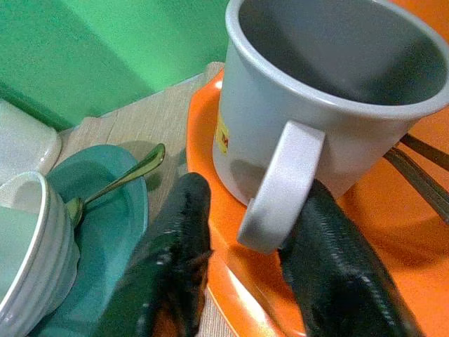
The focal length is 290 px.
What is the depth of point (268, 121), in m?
0.09
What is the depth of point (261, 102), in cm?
9.1
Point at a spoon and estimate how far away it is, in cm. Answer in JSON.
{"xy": [75, 206], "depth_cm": 26.0}
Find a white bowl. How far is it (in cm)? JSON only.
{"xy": [44, 280], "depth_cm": 18.7}
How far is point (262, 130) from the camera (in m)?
0.10
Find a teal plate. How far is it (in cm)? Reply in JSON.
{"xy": [113, 226], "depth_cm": 23.3}
